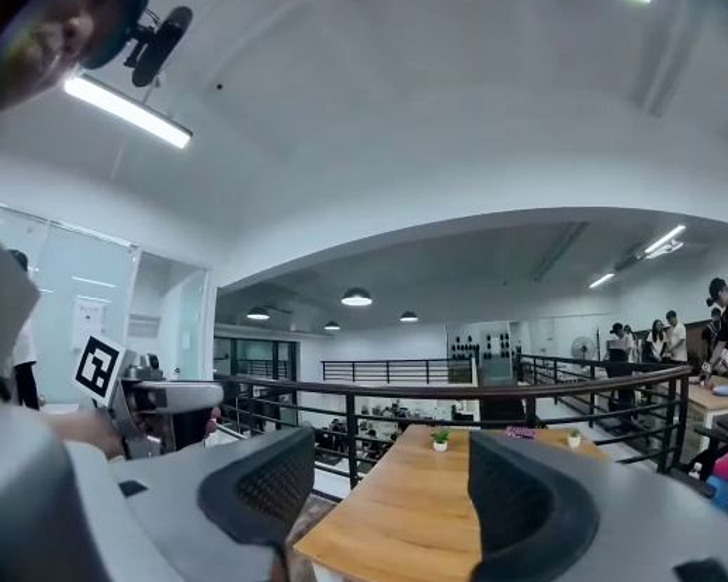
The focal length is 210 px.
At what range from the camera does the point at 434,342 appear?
21.899ft

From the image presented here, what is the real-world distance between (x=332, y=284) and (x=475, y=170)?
529.0 centimetres

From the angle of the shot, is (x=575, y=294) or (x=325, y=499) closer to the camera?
(x=325, y=499)

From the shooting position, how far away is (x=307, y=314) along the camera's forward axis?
239.02 inches

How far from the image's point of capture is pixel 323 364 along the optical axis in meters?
7.753

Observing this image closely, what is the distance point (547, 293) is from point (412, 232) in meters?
6.186

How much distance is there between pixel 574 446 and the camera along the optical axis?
1.639ft

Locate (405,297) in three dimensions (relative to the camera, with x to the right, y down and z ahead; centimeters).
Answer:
(136.5, 19.7, 693.7)

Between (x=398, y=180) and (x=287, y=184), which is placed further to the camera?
(x=287, y=184)

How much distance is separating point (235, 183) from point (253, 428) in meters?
3.126

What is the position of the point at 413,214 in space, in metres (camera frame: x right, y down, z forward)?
(0.362, -0.583, 1.551)

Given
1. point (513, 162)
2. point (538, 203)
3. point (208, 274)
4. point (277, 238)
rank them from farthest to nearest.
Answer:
point (208, 274), point (277, 238), point (513, 162), point (538, 203)

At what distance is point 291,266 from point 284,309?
381.3cm

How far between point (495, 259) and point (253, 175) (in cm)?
506.4

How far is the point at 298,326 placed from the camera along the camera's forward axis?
5828 millimetres

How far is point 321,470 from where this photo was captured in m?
1.516

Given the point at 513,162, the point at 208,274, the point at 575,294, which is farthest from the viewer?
the point at 575,294

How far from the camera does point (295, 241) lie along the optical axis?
6.940 feet

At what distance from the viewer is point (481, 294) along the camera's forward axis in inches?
233.20

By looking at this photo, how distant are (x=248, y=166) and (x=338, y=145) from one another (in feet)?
4.057

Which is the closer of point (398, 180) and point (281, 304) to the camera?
point (398, 180)

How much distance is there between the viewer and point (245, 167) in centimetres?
254.7

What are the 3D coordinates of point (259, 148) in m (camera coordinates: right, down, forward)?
(-1.299, -1.766, 2.345)
